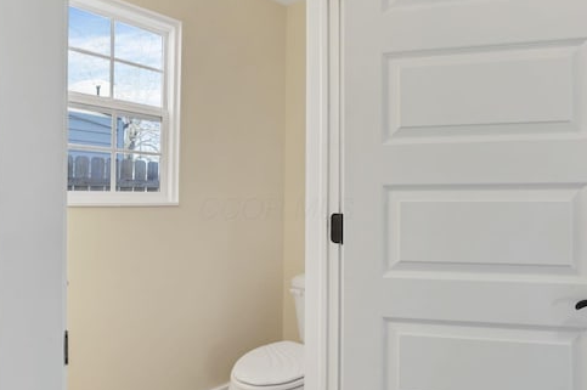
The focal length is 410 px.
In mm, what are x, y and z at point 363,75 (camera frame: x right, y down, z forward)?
(205, -349, 1223)

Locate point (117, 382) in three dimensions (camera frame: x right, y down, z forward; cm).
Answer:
(-84, 89, 188)

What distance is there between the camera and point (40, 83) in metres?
0.58

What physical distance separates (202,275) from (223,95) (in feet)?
3.43

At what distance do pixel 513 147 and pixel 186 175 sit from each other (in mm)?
1585

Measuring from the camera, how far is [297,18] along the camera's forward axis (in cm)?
275

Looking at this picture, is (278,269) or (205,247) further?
(278,269)

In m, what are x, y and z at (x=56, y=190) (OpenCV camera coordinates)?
(-0.36, -0.01, 0.60)

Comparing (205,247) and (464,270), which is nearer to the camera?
(464,270)

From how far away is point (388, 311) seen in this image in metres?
1.18

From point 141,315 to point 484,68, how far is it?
180 centimetres

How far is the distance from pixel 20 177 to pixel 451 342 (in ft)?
3.61

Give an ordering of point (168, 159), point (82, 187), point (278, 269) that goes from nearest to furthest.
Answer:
point (82, 187) < point (168, 159) < point (278, 269)

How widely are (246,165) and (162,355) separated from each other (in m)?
1.17

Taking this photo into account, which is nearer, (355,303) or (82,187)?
(355,303)

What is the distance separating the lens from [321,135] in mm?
1326

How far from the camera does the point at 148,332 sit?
201 cm

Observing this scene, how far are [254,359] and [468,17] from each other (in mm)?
1660

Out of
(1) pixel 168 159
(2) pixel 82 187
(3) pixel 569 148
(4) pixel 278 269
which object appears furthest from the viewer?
(4) pixel 278 269

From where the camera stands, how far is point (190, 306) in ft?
7.23

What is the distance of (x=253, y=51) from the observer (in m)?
2.57

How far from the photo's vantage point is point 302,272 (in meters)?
2.64

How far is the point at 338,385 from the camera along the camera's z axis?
4.20ft
